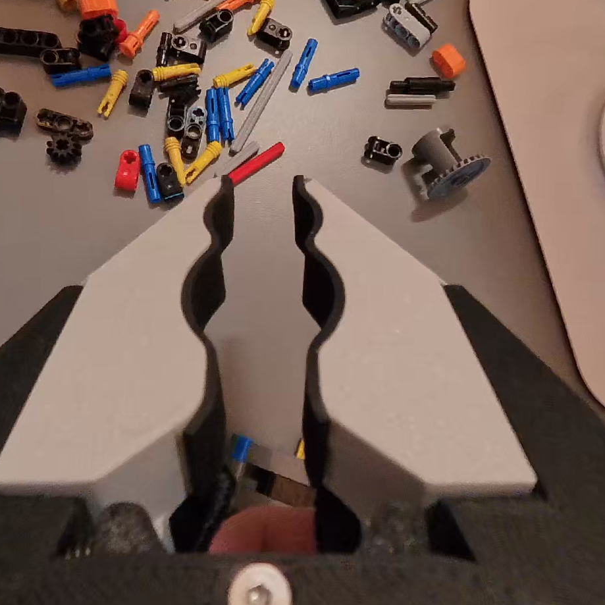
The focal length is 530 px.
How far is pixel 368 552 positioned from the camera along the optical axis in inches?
2.44

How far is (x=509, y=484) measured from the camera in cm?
6.9

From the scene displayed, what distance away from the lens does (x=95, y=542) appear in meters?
0.07

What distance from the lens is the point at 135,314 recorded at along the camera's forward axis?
0.09m

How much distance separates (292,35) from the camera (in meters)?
0.22

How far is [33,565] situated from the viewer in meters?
0.06

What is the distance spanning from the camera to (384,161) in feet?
0.76

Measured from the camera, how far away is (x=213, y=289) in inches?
4.16

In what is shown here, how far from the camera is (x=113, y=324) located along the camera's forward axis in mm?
84
